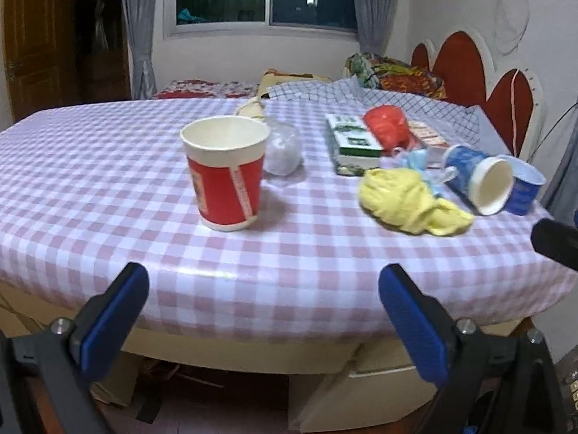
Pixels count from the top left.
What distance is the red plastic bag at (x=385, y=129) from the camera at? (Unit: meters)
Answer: 0.363 m
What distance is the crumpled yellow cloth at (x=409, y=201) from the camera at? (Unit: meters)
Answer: 0.218 m
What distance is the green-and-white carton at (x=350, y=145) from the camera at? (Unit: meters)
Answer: 0.303 m
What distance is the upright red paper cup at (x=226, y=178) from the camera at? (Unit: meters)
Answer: 0.199 m
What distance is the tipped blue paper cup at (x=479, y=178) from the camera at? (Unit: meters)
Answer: 0.229 m
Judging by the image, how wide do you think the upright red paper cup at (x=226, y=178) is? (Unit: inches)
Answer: 2.2 in
